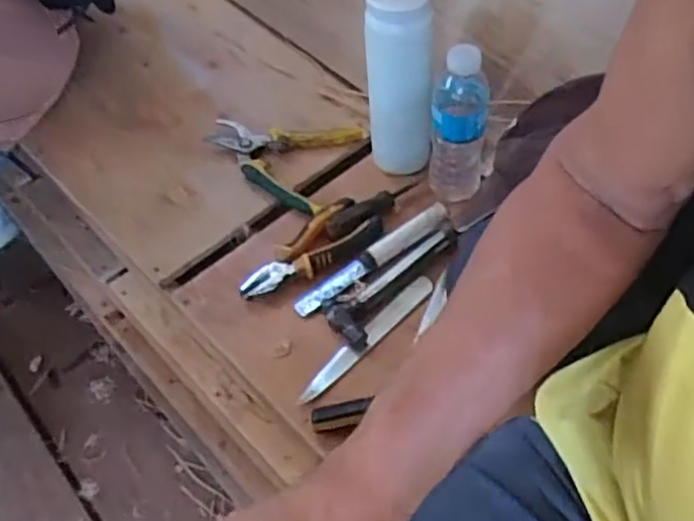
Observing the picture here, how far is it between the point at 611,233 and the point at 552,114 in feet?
0.744

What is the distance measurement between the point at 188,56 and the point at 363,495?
2.428ft

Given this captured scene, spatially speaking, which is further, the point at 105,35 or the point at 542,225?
the point at 105,35

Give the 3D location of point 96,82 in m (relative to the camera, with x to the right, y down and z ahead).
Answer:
(-0.318, -0.227, 0.909)

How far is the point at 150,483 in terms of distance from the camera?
2.942 feet

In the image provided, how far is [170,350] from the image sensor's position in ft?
2.459

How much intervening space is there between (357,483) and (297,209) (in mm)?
461

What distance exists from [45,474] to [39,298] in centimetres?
30.5

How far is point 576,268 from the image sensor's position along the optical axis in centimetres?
37.5

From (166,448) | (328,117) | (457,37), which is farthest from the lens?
(166,448)

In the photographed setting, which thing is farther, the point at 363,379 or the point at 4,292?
the point at 4,292

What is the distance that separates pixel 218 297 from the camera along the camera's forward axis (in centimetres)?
69.8

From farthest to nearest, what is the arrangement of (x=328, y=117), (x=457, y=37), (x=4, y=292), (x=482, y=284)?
(x=4, y=292)
(x=328, y=117)
(x=457, y=37)
(x=482, y=284)

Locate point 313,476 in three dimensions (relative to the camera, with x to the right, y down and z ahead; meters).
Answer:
(-0.016, 0.101, 0.328)

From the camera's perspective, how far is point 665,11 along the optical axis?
10.47 inches

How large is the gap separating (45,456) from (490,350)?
0.750 m

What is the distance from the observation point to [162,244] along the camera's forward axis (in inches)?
29.50

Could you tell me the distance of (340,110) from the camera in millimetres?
842

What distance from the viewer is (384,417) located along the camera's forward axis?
0.332 m

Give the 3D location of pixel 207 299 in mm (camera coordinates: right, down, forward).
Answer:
(-137, 38, 698)

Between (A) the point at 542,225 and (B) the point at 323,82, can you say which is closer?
(A) the point at 542,225

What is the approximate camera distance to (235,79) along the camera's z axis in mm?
884

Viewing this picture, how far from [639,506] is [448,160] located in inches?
16.12
